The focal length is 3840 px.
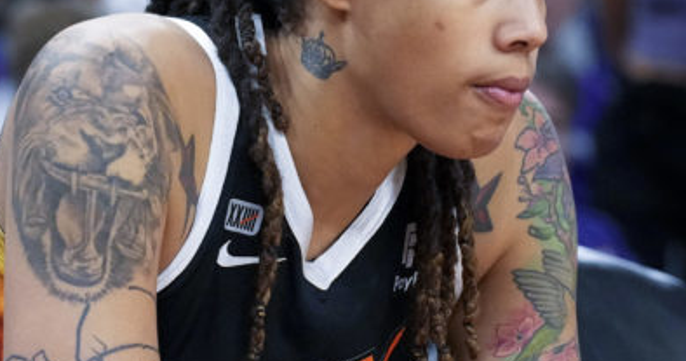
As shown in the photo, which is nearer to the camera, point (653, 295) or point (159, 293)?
point (159, 293)

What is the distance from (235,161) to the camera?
4.28 m

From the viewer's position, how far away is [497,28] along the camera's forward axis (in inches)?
164

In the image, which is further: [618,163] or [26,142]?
[618,163]

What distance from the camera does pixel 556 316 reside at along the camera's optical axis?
188 inches

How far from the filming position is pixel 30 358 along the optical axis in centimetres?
393

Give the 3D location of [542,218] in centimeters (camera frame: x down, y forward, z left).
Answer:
(5, 481, -25)

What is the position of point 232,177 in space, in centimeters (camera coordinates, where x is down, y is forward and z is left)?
(0, 427, 12)

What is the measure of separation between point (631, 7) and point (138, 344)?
8538 millimetres

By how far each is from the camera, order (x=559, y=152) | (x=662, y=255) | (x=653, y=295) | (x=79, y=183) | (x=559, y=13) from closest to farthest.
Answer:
(x=79, y=183), (x=559, y=152), (x=653, y=295), (x=662, y=255), (x=559, y=13)

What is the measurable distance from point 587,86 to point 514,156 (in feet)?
30.7

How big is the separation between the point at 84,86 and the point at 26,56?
5.92m

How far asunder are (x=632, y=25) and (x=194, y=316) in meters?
8.07

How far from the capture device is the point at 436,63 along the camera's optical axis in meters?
4.19

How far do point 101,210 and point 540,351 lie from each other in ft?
2.92

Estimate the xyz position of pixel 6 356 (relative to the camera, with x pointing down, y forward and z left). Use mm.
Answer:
(182, 3978, 349)

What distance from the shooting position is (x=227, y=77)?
4.33m

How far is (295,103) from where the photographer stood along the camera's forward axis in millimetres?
4397

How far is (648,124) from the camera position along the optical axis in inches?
449

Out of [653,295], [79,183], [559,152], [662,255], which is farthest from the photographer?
[662,255]

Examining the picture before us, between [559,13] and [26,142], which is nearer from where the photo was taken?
[26,142]

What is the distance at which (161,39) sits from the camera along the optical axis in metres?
4.25

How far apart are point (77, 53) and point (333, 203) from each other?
0.45m
